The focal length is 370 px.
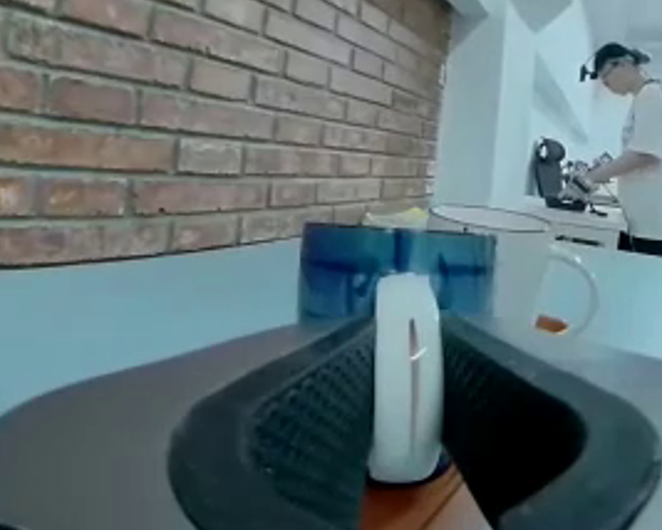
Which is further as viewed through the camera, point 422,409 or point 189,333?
point 189,333

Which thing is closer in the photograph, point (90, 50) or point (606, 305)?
point (90, 50)

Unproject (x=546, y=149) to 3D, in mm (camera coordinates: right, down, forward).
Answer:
(1471, -718, 2206)

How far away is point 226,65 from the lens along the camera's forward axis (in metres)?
0.512

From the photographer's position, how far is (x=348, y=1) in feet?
2.084

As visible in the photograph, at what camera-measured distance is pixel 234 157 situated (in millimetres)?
581

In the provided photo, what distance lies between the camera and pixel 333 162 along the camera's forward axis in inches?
29.90

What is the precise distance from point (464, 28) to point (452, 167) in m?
0.453

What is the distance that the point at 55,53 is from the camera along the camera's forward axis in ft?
1.136

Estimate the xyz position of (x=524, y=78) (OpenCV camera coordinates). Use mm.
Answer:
(679, -628, 1081)

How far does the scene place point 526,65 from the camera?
108.3 cm

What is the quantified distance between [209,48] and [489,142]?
0.832 metres

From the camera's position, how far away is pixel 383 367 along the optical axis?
0.368 ft

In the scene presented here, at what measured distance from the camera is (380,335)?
0.369ft

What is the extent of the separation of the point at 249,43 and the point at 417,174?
65.6cm

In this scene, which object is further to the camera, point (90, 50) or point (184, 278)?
point (184, 278)

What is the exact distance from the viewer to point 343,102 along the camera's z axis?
2.379 feet

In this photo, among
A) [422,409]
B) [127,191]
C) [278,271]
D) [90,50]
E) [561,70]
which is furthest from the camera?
[561,70]

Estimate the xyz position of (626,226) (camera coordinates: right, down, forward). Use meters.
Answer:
(1.171, -0.078, 1.246)

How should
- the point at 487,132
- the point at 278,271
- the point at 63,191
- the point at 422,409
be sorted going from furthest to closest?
1. the point at 487,132
2. the point at 278,271
3. the point at 63,191
4. the point at 422,409

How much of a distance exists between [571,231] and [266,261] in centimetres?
129.0

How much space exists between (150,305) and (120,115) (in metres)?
0.237

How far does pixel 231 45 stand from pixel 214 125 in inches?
4.98
